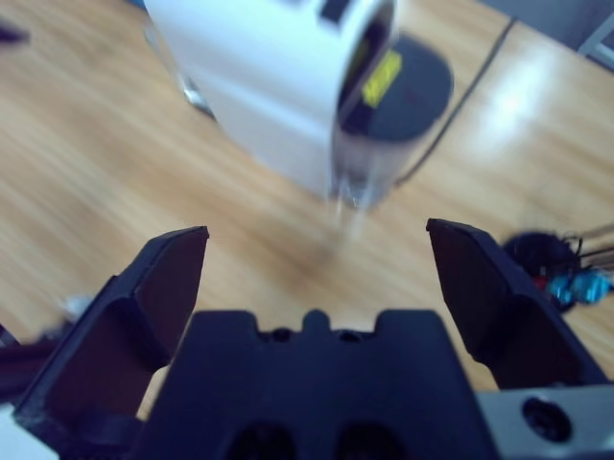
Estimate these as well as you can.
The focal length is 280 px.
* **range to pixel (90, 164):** 41.0 centimetres
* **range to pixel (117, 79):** 43.9 centimetres
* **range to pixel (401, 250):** 37.5 centimetres
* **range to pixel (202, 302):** 36.6 centimetres
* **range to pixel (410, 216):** 38.4 centimetres
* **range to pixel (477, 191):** 38.8 centimetres
